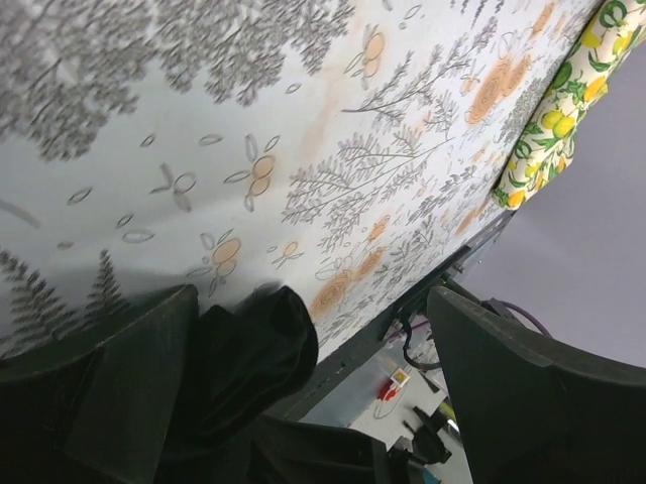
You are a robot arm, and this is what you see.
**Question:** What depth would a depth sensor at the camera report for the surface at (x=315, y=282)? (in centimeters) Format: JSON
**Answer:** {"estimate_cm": 23.7}

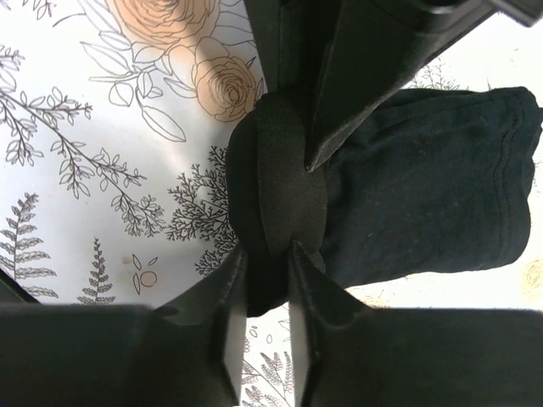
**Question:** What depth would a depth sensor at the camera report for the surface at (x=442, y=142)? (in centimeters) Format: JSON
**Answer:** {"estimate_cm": 16.3}

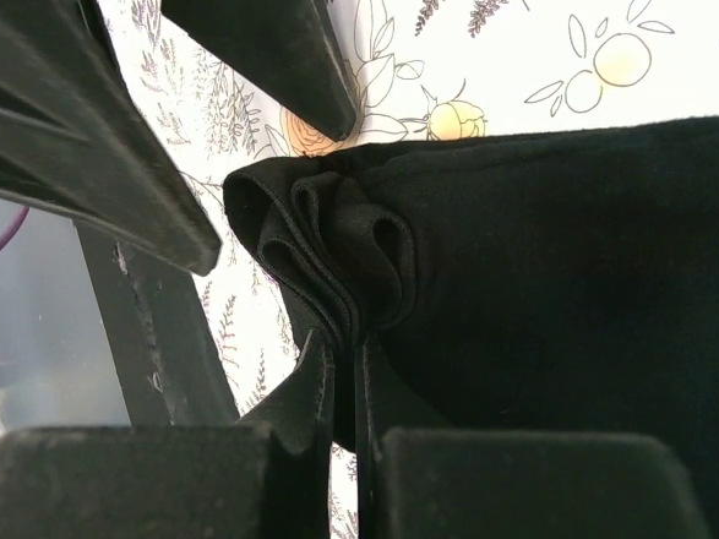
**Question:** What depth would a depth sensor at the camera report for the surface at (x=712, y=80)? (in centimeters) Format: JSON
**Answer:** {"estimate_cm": 10.1}

